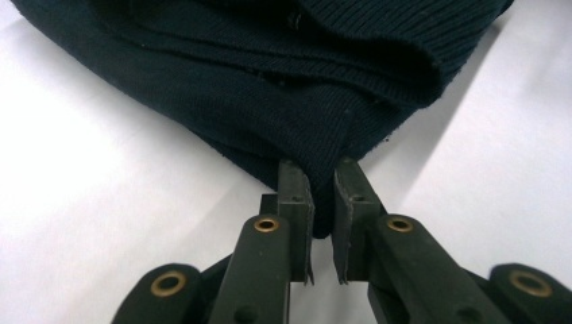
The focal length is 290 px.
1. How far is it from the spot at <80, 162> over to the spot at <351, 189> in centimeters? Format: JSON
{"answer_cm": 12.0}
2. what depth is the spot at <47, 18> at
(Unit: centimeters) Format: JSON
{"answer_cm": 14.0}
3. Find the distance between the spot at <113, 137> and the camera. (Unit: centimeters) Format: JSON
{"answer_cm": 13.6}
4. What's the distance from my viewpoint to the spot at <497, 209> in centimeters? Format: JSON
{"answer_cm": 11.8}
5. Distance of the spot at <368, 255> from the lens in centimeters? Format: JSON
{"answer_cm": 7.3}
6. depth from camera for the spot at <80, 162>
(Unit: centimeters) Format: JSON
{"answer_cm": 12.9}
